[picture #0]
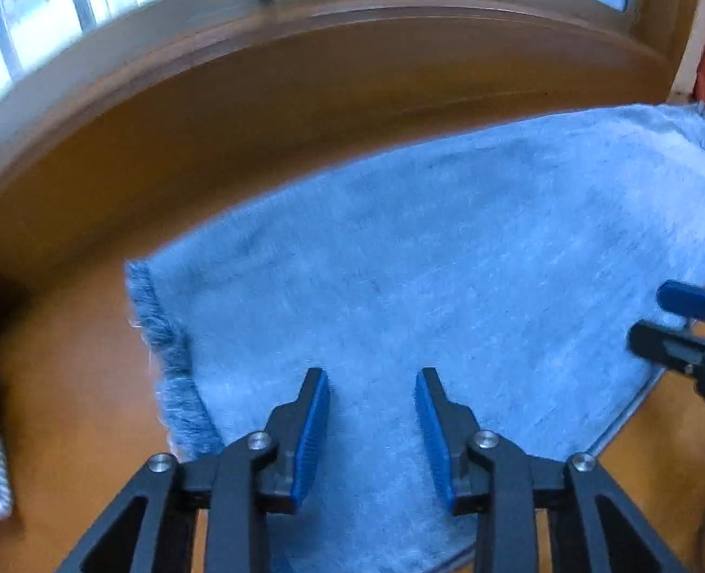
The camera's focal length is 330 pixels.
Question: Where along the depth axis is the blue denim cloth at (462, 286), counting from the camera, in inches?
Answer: 6.1 in

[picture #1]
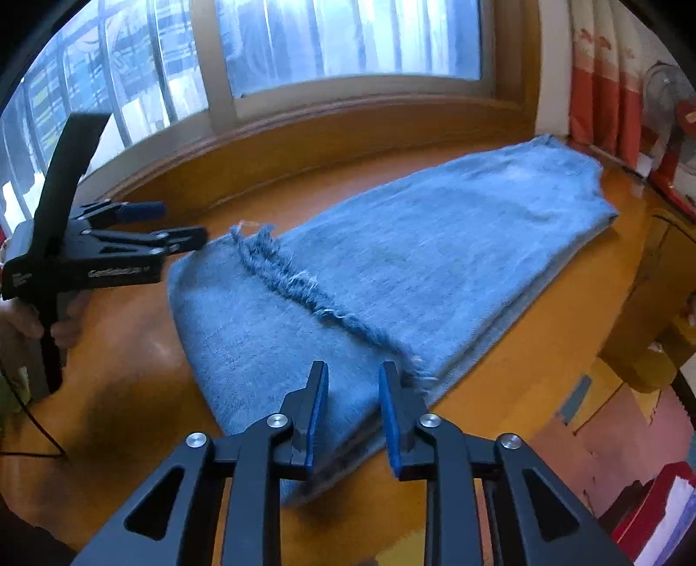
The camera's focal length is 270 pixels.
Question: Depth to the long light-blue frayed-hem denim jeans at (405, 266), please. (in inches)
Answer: 7.2 in

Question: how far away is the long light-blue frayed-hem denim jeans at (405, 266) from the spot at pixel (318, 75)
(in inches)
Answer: 16.9 in

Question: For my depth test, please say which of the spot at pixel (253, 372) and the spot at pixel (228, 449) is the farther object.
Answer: The spot at pixel (253, 372)

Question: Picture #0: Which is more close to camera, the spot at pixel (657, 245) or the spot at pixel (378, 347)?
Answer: The spot at pixel (378, 347)

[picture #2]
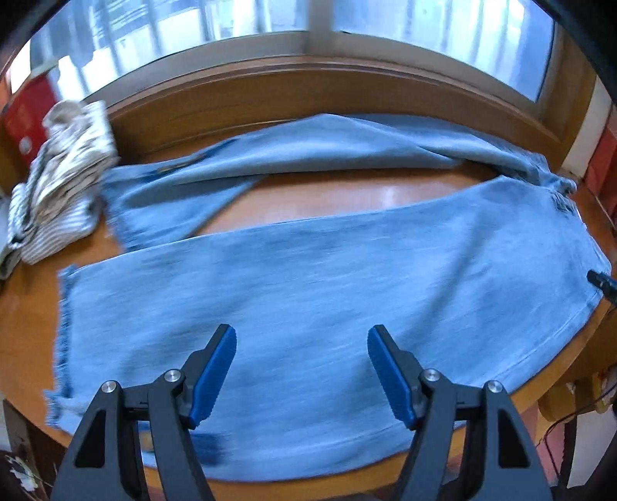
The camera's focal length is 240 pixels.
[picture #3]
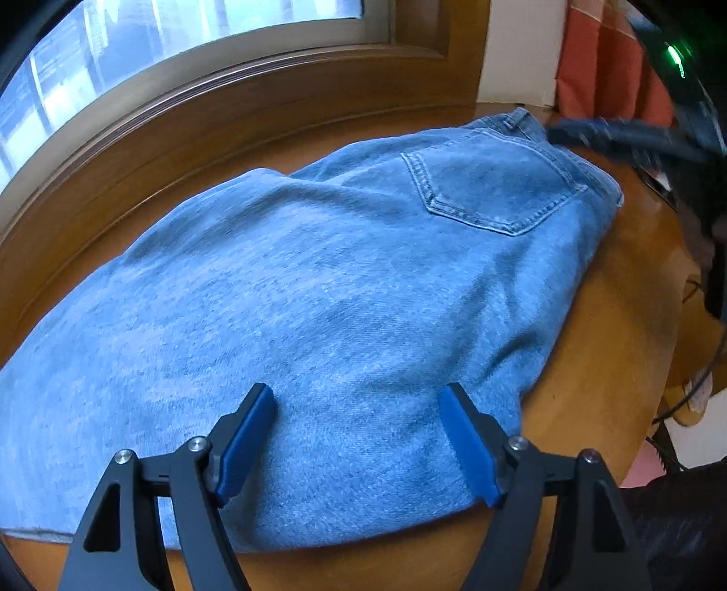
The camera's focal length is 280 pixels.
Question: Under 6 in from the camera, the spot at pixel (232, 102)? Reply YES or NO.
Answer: NO

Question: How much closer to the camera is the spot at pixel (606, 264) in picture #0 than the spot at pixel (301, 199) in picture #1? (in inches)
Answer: 4.9 in

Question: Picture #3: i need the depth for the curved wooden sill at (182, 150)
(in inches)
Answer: 8.3 in

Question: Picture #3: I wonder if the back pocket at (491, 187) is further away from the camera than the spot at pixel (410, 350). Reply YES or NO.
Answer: YES

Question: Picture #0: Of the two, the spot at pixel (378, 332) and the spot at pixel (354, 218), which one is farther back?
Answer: The spot at pixel (354, 218)

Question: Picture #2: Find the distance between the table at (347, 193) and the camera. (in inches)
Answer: 8.3 in

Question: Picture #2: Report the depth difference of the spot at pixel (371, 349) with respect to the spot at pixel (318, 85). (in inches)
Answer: -6.1 in

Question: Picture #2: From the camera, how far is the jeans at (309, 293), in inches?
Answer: 6.3 in

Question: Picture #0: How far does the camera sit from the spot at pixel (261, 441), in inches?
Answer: 3.1 in

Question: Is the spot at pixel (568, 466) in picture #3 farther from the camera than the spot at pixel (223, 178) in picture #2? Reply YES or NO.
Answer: NO

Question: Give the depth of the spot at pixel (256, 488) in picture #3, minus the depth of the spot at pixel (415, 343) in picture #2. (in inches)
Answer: -1.7 in

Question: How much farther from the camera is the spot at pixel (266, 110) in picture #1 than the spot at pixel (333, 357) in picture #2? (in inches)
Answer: 8.1 in

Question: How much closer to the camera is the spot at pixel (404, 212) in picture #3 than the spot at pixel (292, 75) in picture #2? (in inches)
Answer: 2.9 in

